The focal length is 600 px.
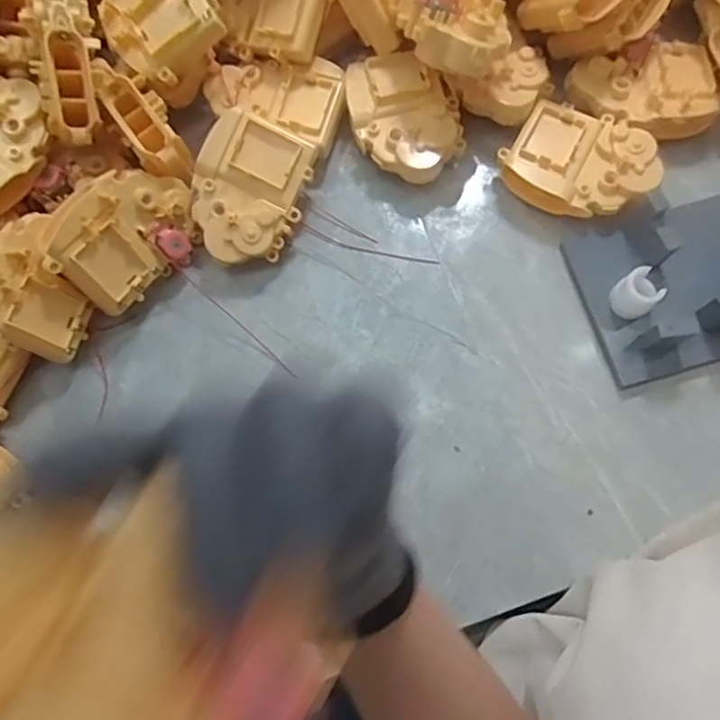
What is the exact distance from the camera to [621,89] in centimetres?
41.4

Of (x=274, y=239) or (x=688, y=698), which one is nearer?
(x=688, y=698)

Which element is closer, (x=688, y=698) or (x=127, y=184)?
(x=688, y=698)

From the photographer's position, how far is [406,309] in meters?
0.41

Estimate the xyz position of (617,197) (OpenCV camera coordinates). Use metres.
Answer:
(0.172, -0.109, 0.397)

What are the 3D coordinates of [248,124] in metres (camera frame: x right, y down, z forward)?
(-0.074, -0.157, 0.396)

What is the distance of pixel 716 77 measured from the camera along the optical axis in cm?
41.7

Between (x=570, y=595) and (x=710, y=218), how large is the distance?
27.2 cm

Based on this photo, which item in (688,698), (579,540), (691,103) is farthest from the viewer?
(691,103)

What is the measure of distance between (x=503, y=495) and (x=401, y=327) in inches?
5.11

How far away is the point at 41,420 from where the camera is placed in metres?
0.40

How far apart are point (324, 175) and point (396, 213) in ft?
0.20

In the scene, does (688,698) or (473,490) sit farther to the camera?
(473,490)

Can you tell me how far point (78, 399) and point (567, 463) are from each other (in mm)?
329

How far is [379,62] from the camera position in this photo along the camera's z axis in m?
0.43

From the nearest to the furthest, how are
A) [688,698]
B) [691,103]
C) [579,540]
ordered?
1. [688,698]
2. [579,540]
3. [691,103]

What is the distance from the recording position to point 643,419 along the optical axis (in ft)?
1.27

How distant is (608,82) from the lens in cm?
41.7

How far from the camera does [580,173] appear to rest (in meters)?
0.40

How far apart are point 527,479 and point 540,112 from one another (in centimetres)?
25.4

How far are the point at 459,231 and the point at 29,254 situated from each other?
0.28 m

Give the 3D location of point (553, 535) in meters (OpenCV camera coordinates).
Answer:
(0.121, 0.110, 0.372)

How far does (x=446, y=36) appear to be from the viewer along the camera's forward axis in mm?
358
